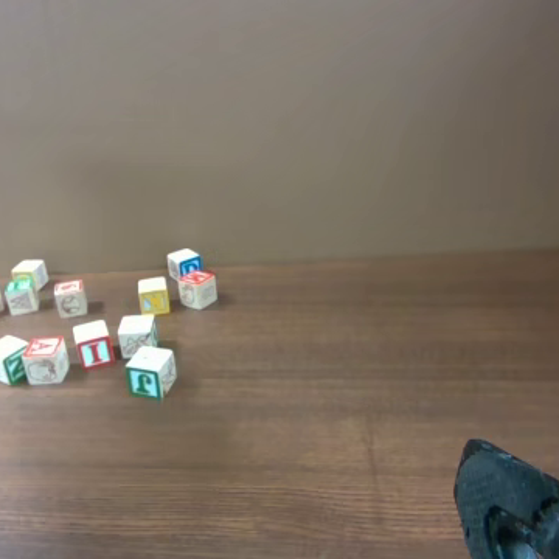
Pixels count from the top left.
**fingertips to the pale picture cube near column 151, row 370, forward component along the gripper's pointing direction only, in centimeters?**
26.1 cm.

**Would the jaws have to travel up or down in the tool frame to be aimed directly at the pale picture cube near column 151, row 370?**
Down.

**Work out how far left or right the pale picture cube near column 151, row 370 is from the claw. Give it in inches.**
Left: 2.0 in.

